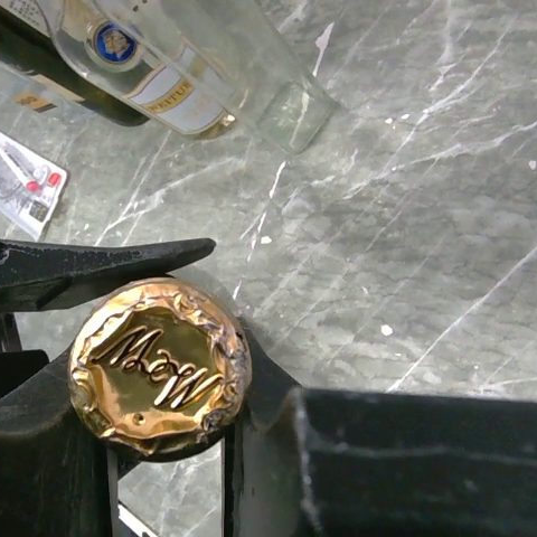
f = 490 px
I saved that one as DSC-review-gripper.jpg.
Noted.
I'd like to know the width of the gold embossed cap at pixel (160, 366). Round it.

3 cm

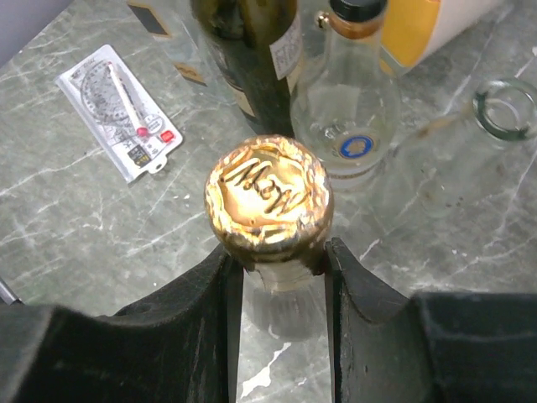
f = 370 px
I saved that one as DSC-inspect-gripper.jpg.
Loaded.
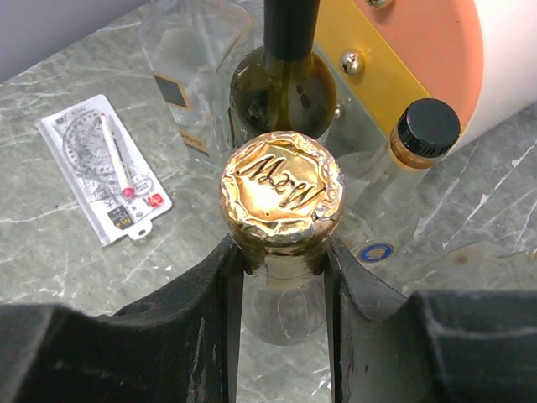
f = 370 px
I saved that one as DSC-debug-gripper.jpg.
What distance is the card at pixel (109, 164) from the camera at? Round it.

41 cm

